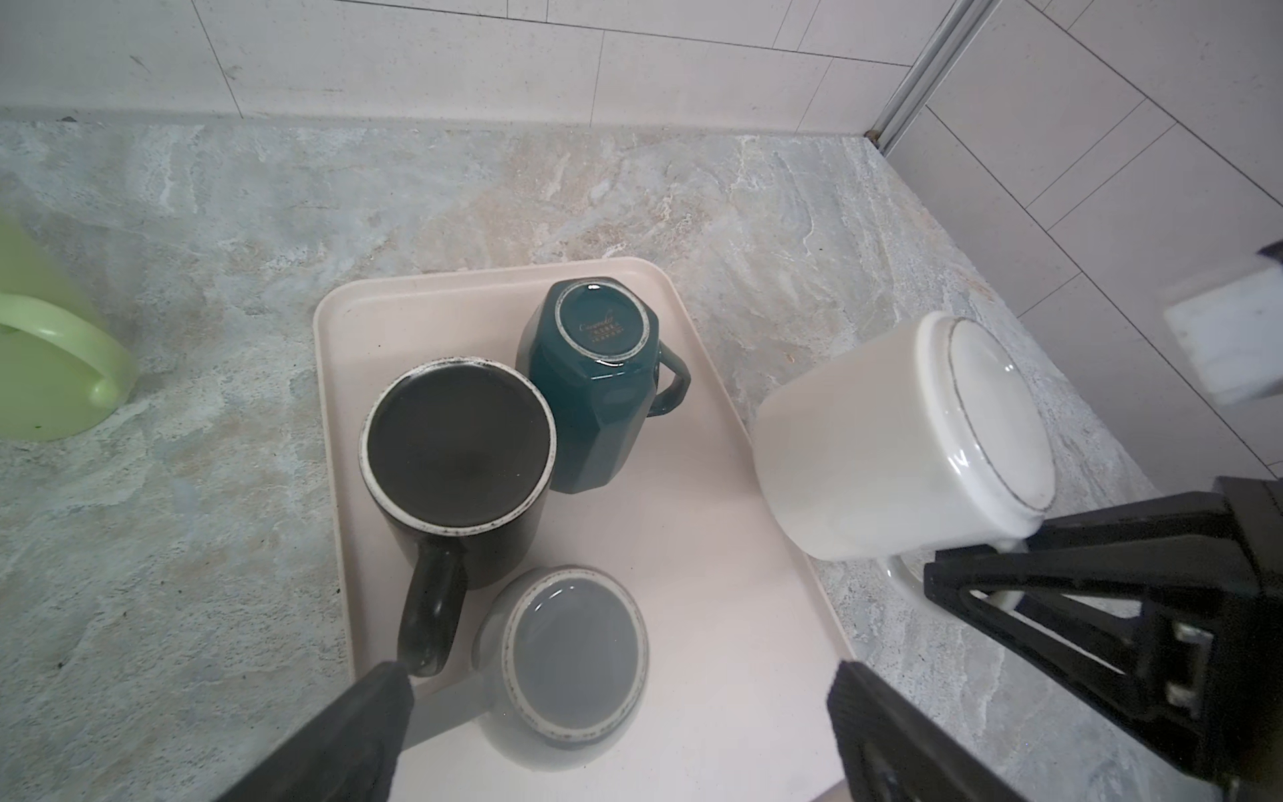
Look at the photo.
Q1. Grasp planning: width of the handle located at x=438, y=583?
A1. 0.8 in

